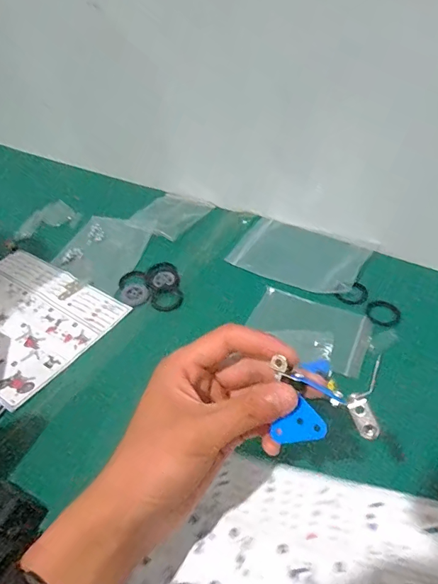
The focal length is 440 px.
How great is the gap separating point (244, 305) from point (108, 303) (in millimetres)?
166

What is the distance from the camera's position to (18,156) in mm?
783

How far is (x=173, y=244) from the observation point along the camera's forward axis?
595 millimetres

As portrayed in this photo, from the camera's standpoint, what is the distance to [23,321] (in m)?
0.507

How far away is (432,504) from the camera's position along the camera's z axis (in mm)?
298

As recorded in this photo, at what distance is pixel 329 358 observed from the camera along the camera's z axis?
17.45 inches

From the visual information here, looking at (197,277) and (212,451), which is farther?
(197,277)

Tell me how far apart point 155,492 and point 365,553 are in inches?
6.44

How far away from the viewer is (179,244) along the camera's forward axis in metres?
0.597

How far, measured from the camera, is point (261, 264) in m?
0.554

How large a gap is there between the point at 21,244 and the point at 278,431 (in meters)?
0.518

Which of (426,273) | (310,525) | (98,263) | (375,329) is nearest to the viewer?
(310,525)

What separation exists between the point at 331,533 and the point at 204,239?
39.3 centimetres

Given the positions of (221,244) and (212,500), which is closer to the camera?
(212,500)

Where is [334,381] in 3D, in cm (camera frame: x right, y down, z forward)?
(11.3, 8.8, 42.7)

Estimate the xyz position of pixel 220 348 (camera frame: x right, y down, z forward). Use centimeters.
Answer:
(0.1, 3.5, 27.5)

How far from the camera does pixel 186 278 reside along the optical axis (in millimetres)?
546

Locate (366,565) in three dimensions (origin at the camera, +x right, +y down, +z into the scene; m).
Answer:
(0.100, 0.185, 0.295)

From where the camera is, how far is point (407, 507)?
0.997 ft

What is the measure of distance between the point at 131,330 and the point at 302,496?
0.839 feet

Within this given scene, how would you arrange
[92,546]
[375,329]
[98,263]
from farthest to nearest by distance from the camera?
1. [98,263]
2. [375,329]
3. [92,546]

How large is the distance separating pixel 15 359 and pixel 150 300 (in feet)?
0.524
